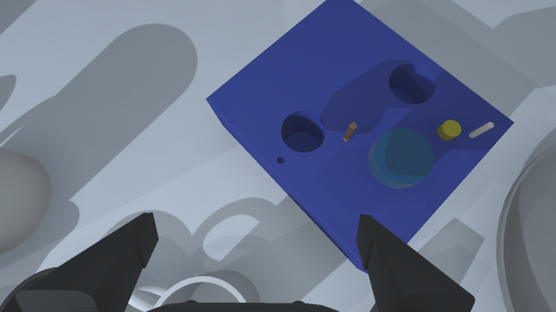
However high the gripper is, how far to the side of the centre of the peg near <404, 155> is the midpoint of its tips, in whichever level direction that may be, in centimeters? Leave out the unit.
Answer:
10.6
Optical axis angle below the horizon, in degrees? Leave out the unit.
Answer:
75
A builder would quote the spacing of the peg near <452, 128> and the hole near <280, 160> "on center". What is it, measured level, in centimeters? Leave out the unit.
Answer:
12.9
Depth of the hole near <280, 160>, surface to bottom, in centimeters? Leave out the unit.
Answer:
0.5
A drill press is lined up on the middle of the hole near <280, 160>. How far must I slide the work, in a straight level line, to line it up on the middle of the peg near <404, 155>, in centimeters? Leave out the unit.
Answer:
8.6
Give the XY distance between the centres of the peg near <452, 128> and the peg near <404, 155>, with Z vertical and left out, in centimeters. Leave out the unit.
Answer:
4.7
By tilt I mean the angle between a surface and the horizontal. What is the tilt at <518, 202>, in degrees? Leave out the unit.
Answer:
27
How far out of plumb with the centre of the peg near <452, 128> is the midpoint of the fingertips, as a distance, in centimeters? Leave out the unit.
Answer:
15.3
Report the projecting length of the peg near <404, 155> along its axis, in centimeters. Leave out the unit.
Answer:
2.0
